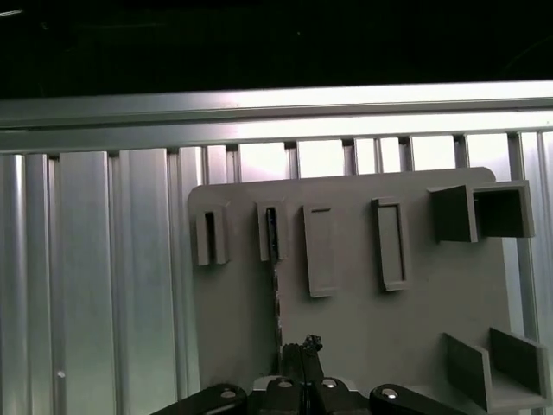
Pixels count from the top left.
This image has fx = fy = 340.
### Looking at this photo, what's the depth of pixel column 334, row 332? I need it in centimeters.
22.2

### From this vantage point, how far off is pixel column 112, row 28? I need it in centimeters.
86.3

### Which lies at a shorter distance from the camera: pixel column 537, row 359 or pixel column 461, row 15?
pixel column 537, row 359

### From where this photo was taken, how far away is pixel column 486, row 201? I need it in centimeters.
22.1

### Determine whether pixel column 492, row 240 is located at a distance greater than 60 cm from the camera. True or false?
false

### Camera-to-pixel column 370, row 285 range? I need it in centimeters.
22.4

